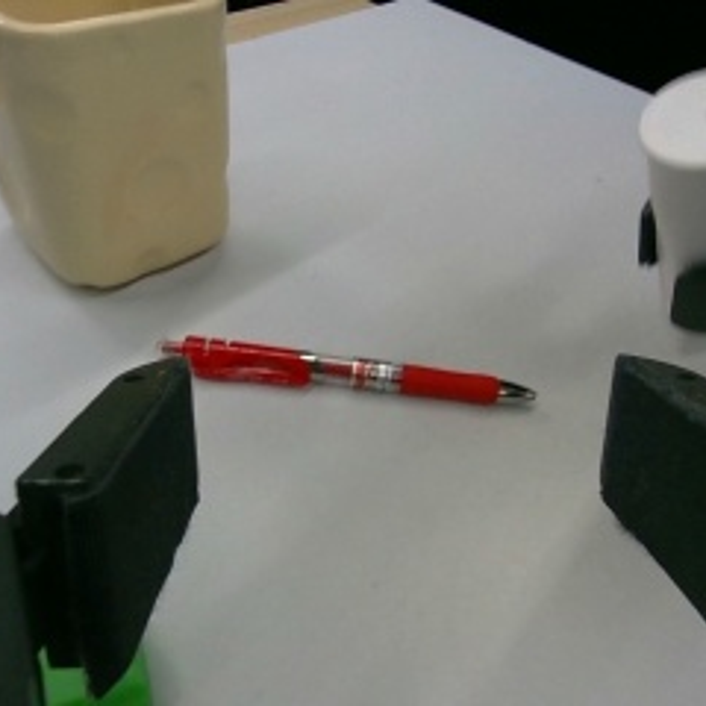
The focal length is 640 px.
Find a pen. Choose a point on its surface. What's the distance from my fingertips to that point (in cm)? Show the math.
Where the fingertips would meet: at (404, 395), depth ≈ 11.4 cm
Pen: at (239, 360), depth ≈ 24.7 cm
Forward = object depth − fingertip depth = 24.7 − 11.4 = 13.3 cm
Right of the fingertips ≈ -5.2 cm
Down from the fingertips ≈ -0.5 cm
Distance = √(forward² + right² + down²) = √(13.3² + (-5.2)² + (-0.5)²) = 14.3 cm
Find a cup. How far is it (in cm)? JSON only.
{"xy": [92, 75], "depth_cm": 20.5}
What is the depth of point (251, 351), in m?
0.248
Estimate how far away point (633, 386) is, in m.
0.092
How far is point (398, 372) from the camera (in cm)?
25.0
